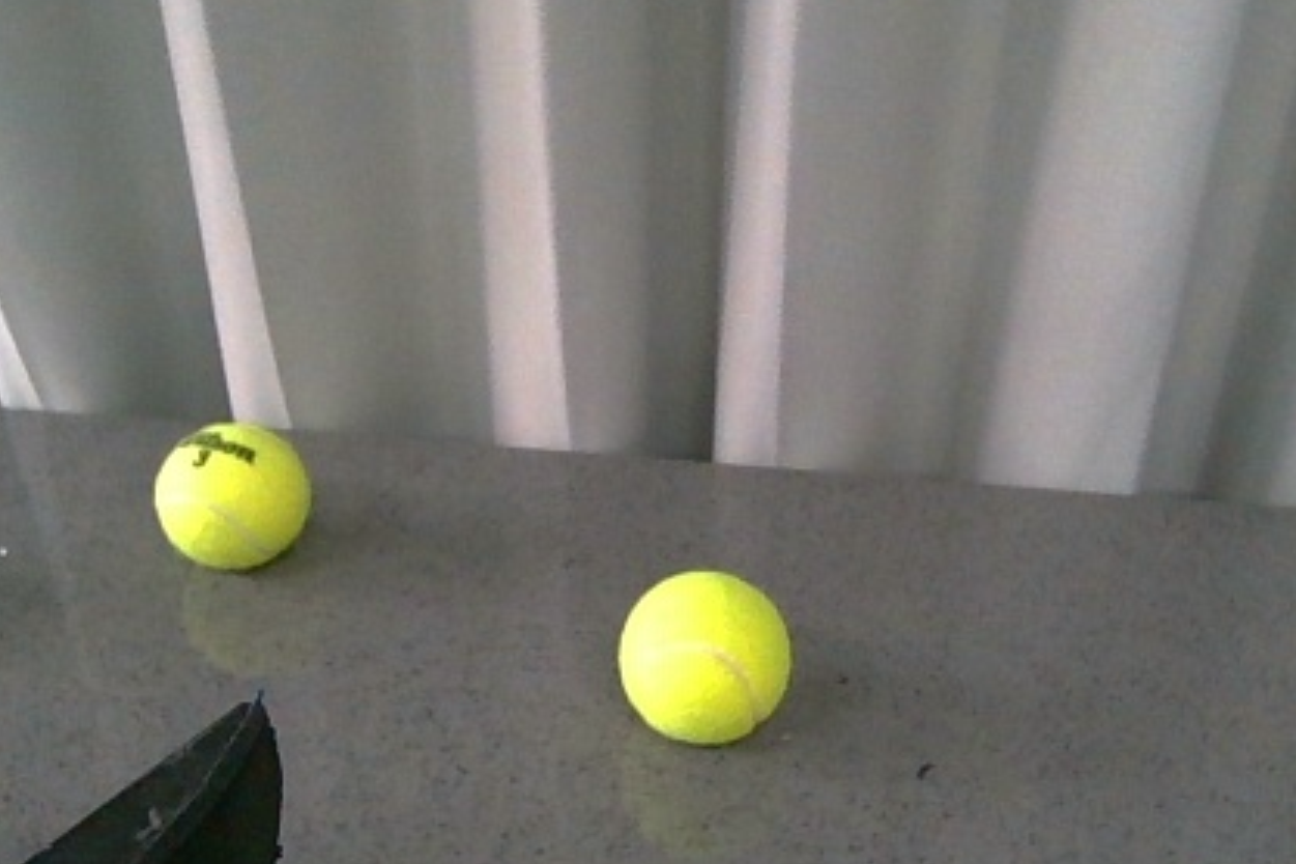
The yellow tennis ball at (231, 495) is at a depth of 21.7 inches.
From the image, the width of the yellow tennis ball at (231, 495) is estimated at 2.6 inches.
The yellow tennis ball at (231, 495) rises 2.5 inches from the table.
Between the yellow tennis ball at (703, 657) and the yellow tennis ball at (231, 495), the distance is 9.3 inches.
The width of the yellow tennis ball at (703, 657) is 2.6 inches.
